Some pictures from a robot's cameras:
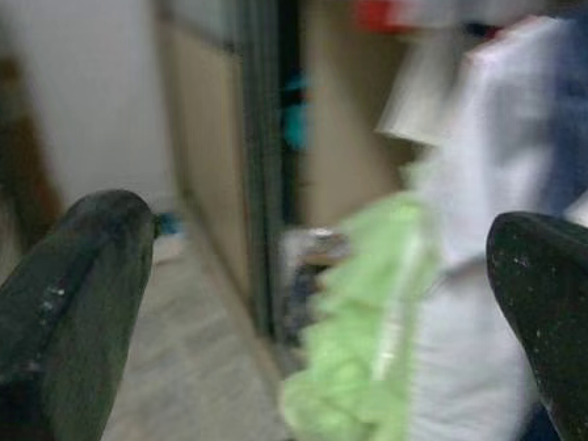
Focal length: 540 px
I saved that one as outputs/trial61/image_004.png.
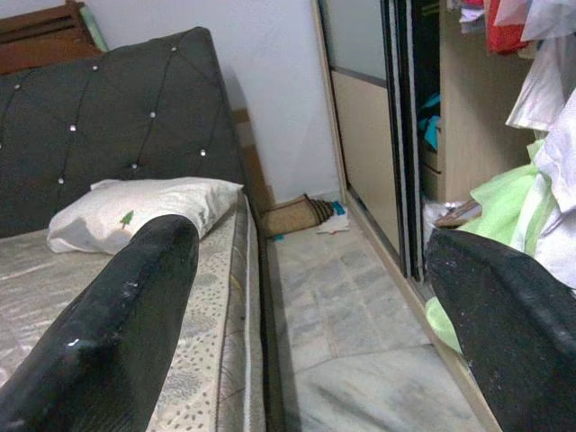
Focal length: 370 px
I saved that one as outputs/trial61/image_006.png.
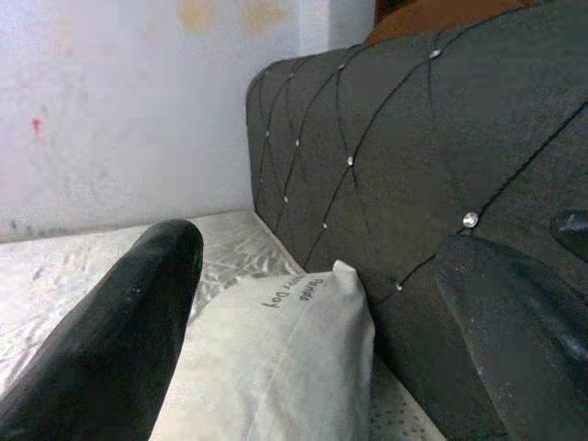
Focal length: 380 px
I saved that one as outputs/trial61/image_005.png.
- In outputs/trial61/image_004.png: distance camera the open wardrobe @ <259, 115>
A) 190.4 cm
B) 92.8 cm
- B)
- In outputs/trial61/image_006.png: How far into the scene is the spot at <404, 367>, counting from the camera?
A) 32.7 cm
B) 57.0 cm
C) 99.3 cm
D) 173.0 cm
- C)
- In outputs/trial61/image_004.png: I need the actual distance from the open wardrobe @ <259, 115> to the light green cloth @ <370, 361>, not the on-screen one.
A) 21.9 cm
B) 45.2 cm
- B)
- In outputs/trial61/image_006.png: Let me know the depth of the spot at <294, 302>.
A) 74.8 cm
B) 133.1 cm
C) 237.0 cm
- B)
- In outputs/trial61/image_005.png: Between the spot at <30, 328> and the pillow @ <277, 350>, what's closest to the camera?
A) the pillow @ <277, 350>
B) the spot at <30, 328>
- A)
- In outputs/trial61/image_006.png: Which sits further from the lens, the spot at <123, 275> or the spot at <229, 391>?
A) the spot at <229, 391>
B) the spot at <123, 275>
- A)
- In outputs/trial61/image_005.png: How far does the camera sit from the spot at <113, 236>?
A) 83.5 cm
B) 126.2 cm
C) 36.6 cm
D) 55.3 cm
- B)
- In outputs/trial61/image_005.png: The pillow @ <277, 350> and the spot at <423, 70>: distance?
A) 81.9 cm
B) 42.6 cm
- B)
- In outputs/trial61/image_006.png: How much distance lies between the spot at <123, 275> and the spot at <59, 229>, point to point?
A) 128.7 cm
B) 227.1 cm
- A)
